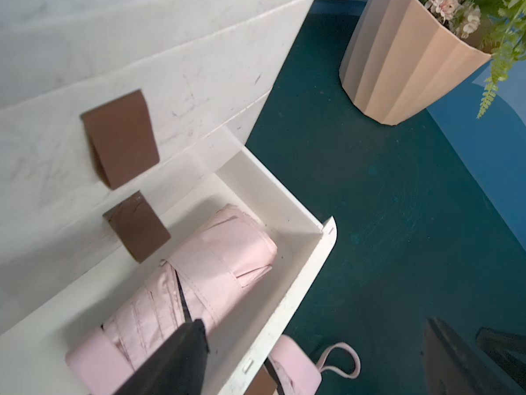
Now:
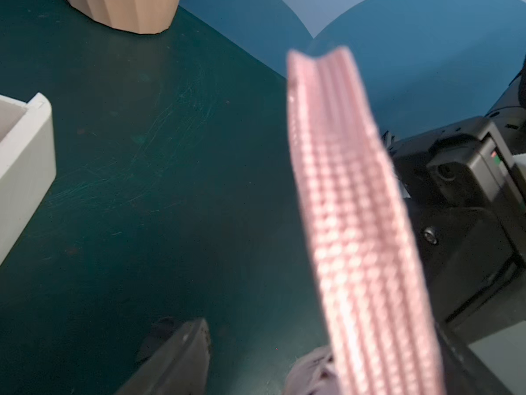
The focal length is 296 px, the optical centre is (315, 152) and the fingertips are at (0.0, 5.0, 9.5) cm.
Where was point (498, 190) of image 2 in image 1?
out of view
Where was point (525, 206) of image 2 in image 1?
out of view
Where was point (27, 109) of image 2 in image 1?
[323, 233]
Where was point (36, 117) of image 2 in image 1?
[328, 243]
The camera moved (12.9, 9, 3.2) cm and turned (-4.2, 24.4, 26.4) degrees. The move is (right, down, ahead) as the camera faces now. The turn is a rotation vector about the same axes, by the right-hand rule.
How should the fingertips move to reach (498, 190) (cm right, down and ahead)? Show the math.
In image 1: out of view, so can't triangulate
Depth by eye ≈ 12.7 cm
Right of the camera = (x - centre x) × depth / focal length = (498 - 315) × 12.7 / 296 = 7.9 cm
Down from the camera = (y - centre y) × depth / focal length = (190 - 152) × 12.7 / 296 = 1.6 cm
Offset = (right, down, depth) - fingertips = (7.9, 1.6, 12.7) - (0.0, 5.0, 9.5) = (7.9, -3.4, 3.2) cm
Would closing now pinch that exact spot? no
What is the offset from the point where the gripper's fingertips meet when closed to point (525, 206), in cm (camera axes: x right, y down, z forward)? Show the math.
In image 1: out of view, so can't triangulate
Depth by eye ≈ 12.7 cm
Right of the camera ≈ 9.0 cm
Down from the camera ≈ 2.1 cm
Offset = (right, down, depth) - fingertips = (9.0, 2.1, 12.7) - (0.0, 5.0, 9.5) = (9.0, -2.9, 3.2) cm
Would closing now pinch that exact spot? no
